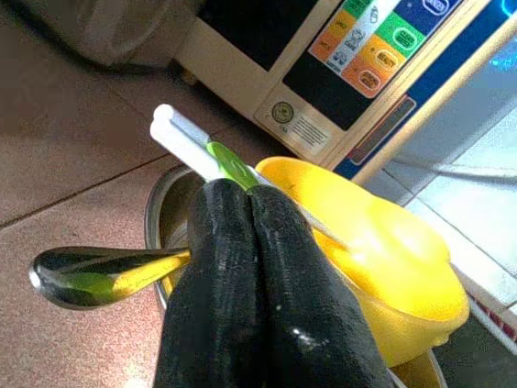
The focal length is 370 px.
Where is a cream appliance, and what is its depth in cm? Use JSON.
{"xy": [338, 60], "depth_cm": 29.1}
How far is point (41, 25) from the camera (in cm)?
24.6
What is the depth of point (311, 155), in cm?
32.5
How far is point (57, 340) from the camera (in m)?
0.110
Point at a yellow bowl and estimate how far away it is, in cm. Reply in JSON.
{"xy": [400, 275], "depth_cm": 19.8}
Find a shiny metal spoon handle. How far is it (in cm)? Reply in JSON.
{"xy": [78, 278], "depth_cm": 7.7}
